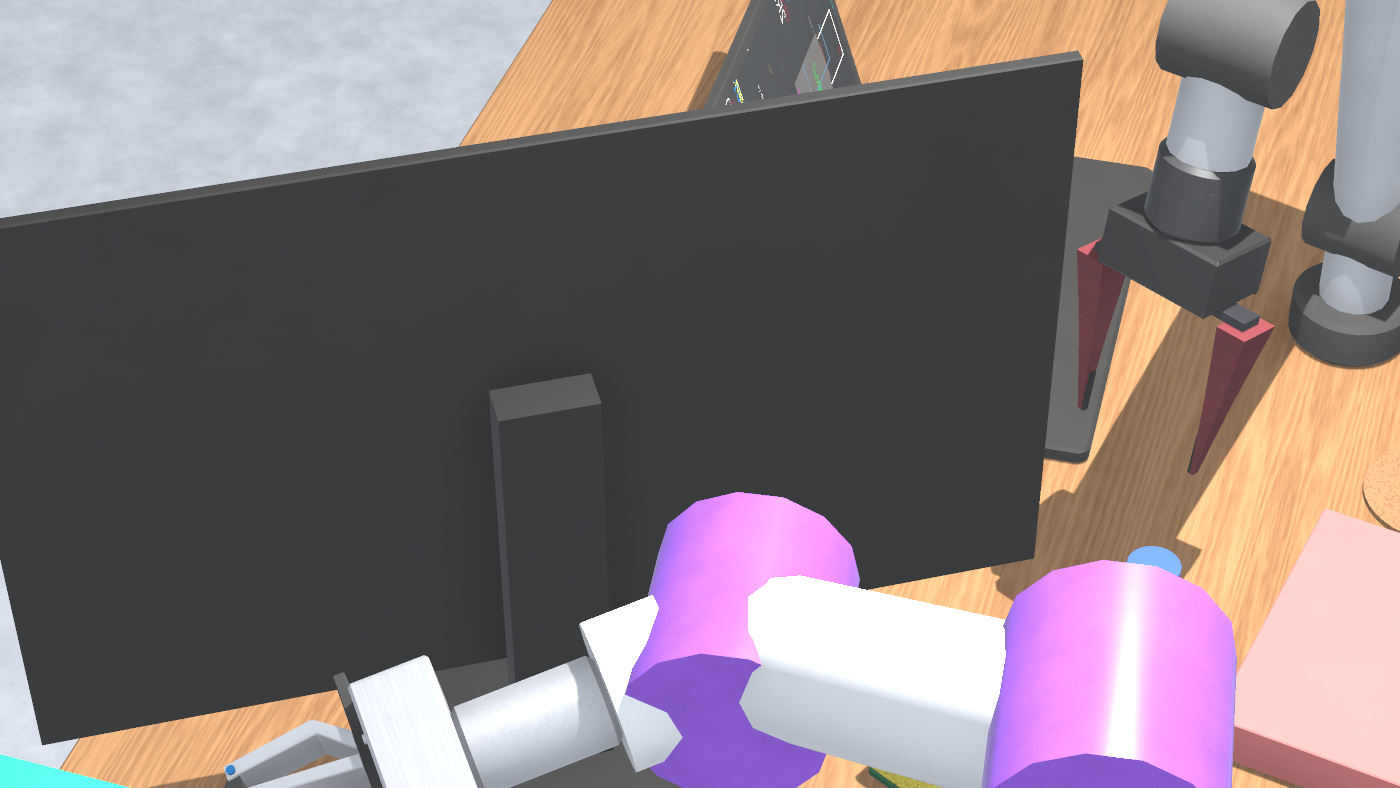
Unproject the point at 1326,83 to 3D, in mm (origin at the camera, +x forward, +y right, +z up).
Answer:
(2239, 472, 234)

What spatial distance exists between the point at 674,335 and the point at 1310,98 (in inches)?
32.69

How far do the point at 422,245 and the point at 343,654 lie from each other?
0.286 m

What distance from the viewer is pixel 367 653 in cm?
166.4

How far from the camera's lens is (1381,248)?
6.320 feet

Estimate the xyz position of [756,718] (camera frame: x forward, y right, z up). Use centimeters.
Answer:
(139.2, 2.6, -15.2)

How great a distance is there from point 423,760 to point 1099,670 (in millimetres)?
357

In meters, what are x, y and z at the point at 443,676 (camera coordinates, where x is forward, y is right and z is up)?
(1.773, -0.153, -0.169)

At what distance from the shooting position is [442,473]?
159.0 centimetres

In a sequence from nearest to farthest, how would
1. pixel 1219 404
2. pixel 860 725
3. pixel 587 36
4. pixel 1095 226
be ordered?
pixel 860 725
pixel 1219 404
pixel 1095 226
pixel 587 36

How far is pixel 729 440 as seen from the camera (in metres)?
1.628

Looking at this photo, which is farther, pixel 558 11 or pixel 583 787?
pixel 558 11

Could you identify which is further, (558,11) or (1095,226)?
(558,11)

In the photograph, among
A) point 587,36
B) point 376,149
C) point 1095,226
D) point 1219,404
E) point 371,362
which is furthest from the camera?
point 376,149

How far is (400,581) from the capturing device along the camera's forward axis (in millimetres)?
1634

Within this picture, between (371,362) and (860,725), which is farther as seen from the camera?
(371,362)

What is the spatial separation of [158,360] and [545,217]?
207 mm

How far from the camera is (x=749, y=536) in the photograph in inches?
56.45

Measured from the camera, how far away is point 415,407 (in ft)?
5.101

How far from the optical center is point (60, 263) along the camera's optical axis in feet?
4.716

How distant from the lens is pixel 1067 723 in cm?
119.4

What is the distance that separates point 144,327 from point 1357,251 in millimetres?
847

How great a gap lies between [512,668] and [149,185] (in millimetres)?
1759
